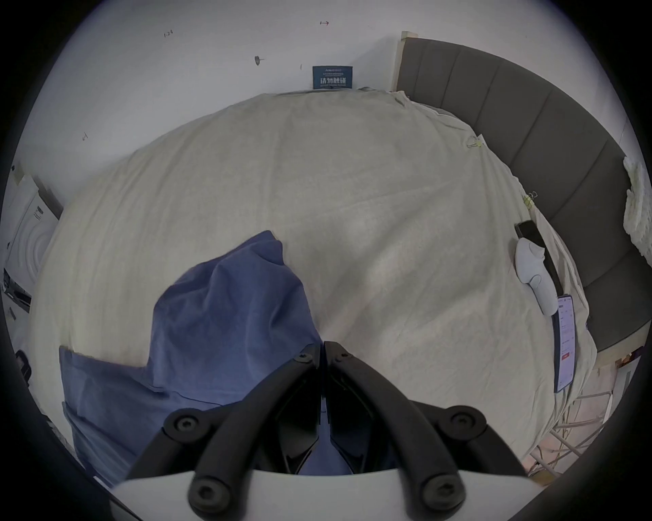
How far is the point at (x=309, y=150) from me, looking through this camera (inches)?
About 11.7 inches

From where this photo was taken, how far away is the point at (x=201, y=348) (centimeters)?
About 15.4 centimeters

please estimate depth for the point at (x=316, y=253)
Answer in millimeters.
About 202 millimeters

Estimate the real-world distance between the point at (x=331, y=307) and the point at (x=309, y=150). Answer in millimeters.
About 266 millimeters

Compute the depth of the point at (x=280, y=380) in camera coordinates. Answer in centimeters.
About 6.7 centimeters

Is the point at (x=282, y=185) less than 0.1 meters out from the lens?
No

